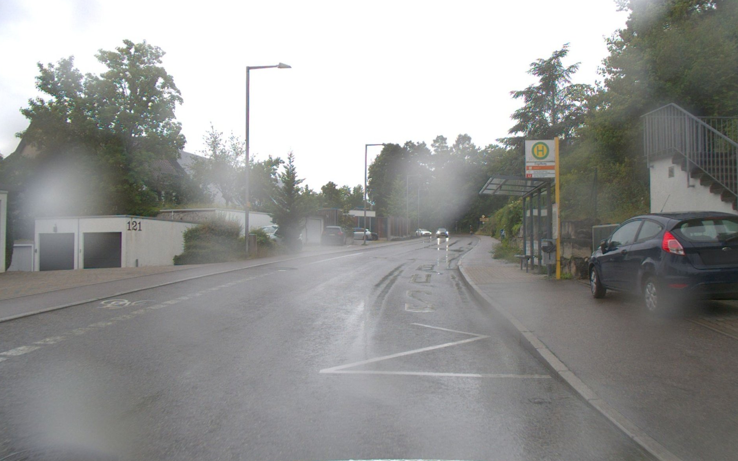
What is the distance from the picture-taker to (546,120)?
5681cm

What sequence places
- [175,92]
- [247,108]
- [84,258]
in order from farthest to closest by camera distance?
[175,92]
[84,258]
[247,108]

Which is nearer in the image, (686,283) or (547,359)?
(547,359)

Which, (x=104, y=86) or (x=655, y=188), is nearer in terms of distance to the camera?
(x=655, y=188)

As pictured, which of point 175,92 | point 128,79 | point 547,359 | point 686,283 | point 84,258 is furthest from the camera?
point 175,92

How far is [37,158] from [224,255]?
1919cm

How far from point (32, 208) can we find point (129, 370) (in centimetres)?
3608

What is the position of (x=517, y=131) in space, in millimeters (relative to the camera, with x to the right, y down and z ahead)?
(13008, -8260, 55700)

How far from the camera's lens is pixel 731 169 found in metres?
10.8

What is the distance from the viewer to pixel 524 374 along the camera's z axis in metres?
6.81

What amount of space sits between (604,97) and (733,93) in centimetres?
331

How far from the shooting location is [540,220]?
1805cm

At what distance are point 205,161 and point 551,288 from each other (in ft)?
129

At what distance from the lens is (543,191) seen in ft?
63.4

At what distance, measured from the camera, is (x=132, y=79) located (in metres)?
37.6

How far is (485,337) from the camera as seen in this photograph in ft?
29.5

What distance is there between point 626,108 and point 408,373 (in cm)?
1231

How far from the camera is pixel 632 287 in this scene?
9870 mm

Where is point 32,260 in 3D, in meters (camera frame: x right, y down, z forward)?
(-16.98, 1.45, 32.25)

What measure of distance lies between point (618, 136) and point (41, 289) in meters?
14.8

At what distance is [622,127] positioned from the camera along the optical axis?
54.5ft

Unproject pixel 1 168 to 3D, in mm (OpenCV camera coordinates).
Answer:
(-22280, -3566, 38729)

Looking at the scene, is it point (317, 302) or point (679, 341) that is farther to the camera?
point (317, 302)
